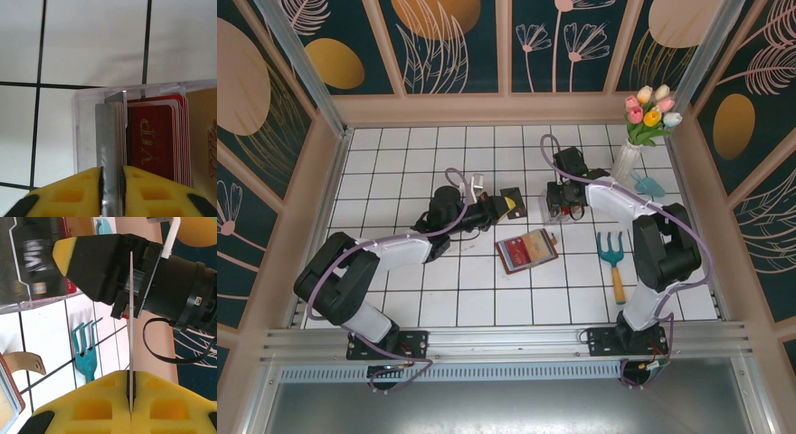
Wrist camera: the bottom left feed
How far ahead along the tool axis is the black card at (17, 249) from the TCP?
0.164 m
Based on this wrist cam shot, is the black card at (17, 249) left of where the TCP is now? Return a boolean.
true
